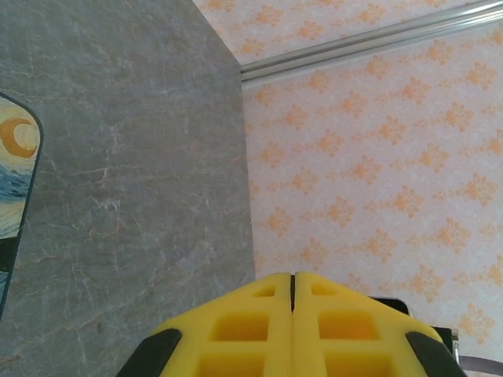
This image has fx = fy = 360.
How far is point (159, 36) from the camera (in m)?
0.47
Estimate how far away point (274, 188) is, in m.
0.73
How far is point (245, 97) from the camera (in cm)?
81.3
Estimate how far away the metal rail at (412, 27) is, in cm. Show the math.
Actual size ≈ 4.3 cm
Endpoints: (411, 20), (416, 41)
Size in the image = √((416 - 411)² + (41 - 20)²) = 22 px
Distance = focal length · actual size / size in the image = 360 · 4.3 / 22 = 70.4 cm
